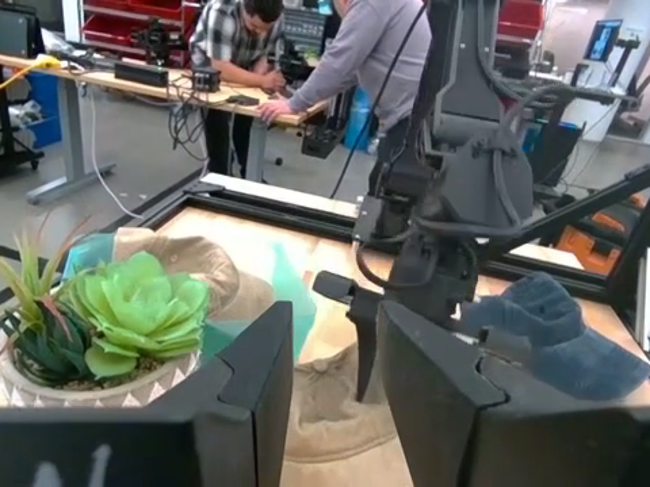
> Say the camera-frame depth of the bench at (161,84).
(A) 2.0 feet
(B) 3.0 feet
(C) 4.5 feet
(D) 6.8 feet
(D)
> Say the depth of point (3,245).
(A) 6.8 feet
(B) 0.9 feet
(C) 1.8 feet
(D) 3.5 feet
(A)
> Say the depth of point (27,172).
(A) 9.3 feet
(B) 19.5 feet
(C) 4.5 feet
(A)
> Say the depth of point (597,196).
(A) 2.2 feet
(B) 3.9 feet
(A)
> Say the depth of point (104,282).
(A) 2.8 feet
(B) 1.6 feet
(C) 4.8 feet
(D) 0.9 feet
(D)
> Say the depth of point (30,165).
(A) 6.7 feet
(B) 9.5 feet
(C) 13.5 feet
(B)
